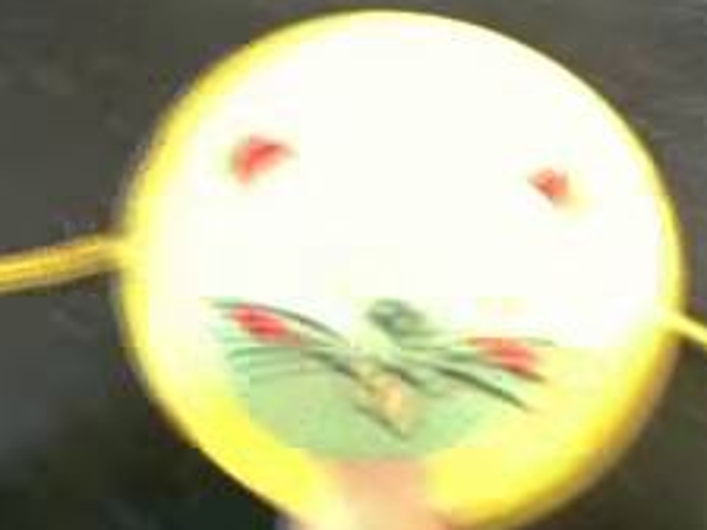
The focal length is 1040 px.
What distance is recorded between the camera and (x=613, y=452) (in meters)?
0.119

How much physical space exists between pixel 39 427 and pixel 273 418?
30 millimetres

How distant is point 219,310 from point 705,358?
0.054 meters

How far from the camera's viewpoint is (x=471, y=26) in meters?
0.120

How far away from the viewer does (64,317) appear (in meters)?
0.118

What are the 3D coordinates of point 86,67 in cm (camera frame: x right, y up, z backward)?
(-3.1, 2.3, -11.9)

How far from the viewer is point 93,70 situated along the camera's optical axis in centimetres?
11.9

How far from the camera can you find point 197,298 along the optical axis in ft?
0.351

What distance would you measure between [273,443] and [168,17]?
0.051 metres

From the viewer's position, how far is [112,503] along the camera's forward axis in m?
0.115

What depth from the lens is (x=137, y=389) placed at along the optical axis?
0.116 metres

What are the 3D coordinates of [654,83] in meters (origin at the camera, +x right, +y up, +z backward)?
(0.033, 0.020, -0.122)

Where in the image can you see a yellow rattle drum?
(405, 310)

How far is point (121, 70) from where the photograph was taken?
0.390ft
